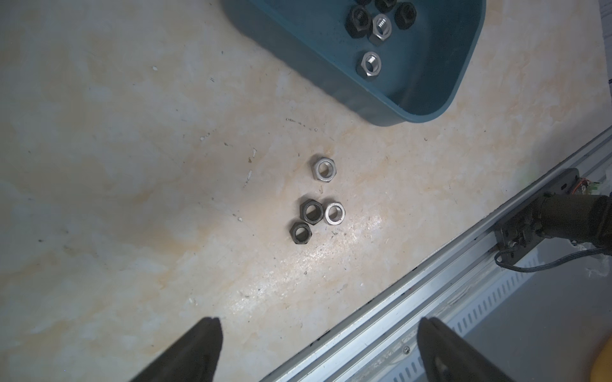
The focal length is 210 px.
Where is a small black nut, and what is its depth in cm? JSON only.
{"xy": [358, 25], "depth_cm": 22.1}
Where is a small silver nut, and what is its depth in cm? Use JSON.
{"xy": [381, 21], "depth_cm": 23.3}
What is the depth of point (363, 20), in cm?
22.7
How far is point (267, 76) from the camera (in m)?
0.213
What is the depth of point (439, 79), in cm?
22.6
